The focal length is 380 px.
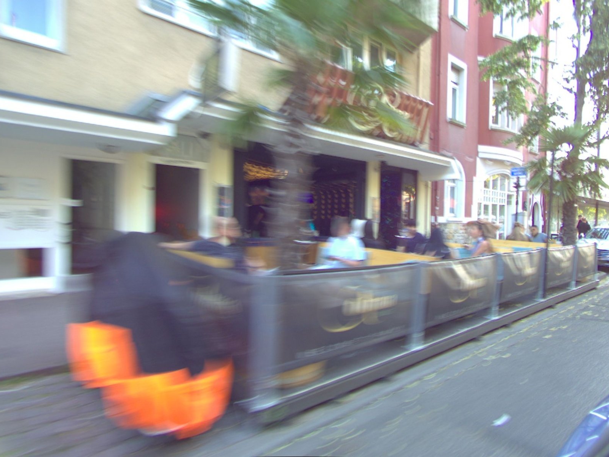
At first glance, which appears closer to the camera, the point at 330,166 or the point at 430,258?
the point at 430,258

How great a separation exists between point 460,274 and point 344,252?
141cm

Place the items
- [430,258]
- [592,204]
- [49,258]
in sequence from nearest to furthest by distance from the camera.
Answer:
[430,258] < [49,258] < [592,204]

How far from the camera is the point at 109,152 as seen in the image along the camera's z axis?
642cm

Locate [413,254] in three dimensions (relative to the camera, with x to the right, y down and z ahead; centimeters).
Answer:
(128, 29, 445)

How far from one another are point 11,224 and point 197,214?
338cm

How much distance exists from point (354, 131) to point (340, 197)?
11.7m

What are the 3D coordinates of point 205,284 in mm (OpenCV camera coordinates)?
(-1782, 967, 6789)

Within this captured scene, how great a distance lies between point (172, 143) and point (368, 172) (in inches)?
224

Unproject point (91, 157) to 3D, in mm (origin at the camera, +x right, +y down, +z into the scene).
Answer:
(-3571, -1143, 6247)

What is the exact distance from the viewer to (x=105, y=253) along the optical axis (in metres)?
8.03

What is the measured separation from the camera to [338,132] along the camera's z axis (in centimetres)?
365

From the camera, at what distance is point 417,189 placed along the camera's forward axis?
12.7m

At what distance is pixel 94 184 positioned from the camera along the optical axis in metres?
8.72

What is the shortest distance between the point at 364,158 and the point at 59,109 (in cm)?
769

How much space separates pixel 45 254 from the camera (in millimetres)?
10975

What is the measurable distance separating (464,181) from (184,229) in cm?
1083

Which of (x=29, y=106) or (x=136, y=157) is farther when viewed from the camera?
(x=136, y=157)

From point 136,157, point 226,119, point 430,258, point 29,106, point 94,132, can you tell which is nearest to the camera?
point 226,119

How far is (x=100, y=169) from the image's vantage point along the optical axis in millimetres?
8312

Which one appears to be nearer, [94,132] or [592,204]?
[94,132]

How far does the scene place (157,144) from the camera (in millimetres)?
6033

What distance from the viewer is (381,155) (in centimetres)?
1043
